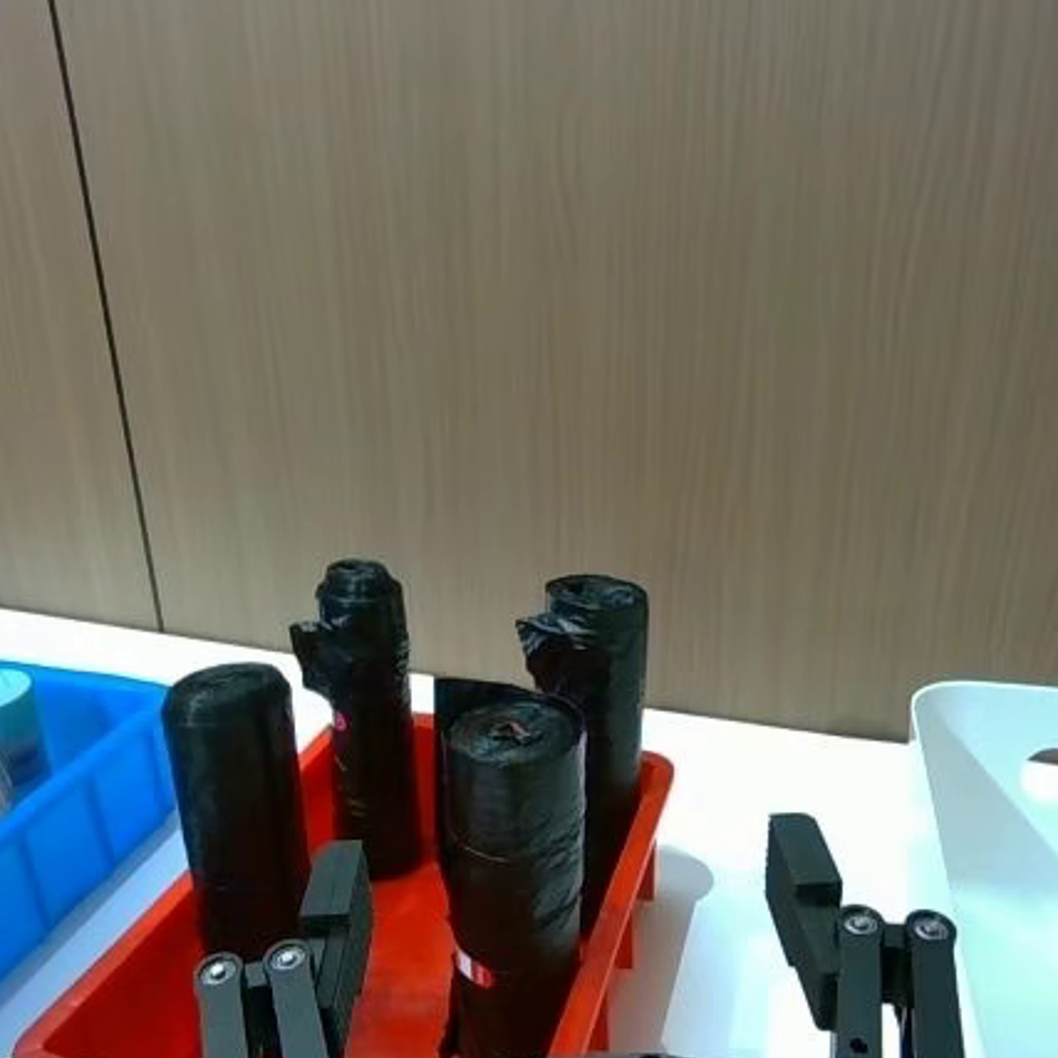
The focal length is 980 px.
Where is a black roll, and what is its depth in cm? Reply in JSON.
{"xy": [355, 650], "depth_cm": 44.6}
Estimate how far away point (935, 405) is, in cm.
53.6
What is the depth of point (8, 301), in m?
0.705
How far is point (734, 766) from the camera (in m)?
0.595
